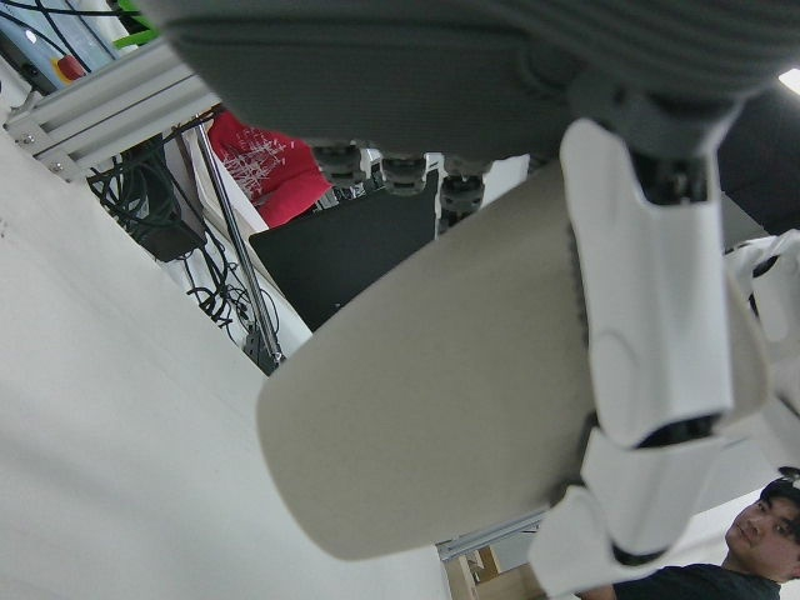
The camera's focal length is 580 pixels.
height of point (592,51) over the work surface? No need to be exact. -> 31 cm.
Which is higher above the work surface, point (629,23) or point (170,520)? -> Point (629,23).
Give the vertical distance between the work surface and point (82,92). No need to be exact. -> 7 cm.
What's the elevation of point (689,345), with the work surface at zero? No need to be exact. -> 31 cm.
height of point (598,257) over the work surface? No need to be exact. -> 31 cm.
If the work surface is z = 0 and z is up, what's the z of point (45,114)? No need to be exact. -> 3 cm.
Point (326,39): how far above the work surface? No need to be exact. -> 29 cm.
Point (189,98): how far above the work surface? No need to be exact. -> 14 cm.
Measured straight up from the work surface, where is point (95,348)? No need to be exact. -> 0 cm.
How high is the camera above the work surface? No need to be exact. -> 29 cm.
